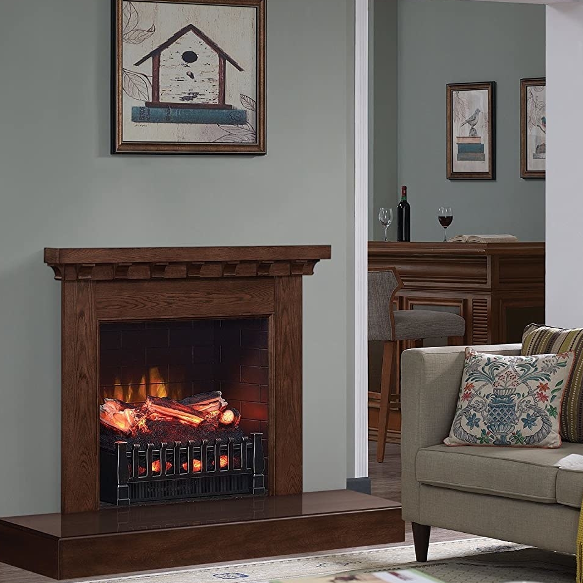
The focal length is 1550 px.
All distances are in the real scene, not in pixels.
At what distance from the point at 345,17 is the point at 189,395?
66.9 inches

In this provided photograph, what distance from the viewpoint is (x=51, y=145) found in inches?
231

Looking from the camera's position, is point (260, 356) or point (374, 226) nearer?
point (260, 356)

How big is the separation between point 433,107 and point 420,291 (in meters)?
1.95

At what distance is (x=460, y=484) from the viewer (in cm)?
545

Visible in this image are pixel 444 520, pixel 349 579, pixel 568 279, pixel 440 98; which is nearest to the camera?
pixel 349 579

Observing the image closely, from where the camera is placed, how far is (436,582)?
126 inches

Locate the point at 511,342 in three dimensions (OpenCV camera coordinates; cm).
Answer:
(117, 27, 827)

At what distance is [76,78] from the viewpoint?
5906 mm

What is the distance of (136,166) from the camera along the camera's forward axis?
603 cm

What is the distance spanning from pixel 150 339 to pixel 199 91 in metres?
1.01

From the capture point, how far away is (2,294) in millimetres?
5789

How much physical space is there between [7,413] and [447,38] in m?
5.04

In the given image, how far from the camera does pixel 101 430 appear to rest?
20.0ft

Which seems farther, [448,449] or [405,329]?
[405,329]

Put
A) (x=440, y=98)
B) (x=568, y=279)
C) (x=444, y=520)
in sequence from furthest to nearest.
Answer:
(x=440, y=98)
(x=568, y=279)
(x=444, y=520)

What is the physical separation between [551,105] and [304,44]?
5.39ft

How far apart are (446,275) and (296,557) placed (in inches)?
114

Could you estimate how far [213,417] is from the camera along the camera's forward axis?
6268 mm

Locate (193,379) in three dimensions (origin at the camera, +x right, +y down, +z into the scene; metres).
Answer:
(-0.40, 0.36, 6.41)

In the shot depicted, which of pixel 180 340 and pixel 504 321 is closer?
pixel 180 340

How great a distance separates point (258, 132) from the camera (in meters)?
6.25

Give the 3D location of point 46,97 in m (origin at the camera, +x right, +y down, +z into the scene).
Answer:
(-0.92, -0.73, 5.86)
